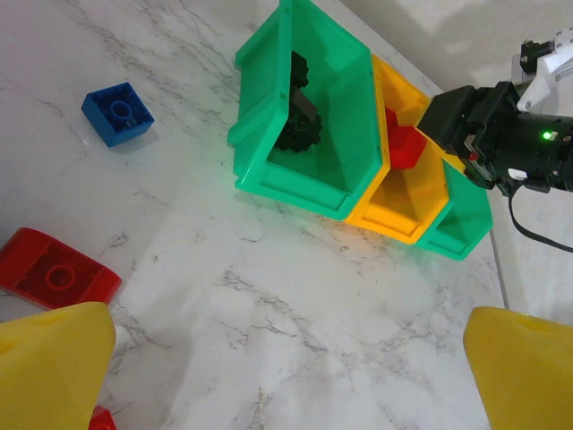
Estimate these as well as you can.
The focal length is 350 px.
Operator: Looking at a transparency of this image from the side where it reads correctly, is the blue brick seen at x=114, y=109 to the right or left?
A) right B) left
Robot: B) left
Operator: If the gripper sweeps from the far right of the camera view to the far left, does it pass the red lego seen at x=42, y=270 after or before passing its current position?
A) after B) before
Robot: A) after
Operator: Cropping in from just one edge, from which edge, top or bottom, would the red lego seen at x=42, y=270 survive longer than the blue brick seen at x=114, y=109?
A) top B) bottom
Robot: A) top
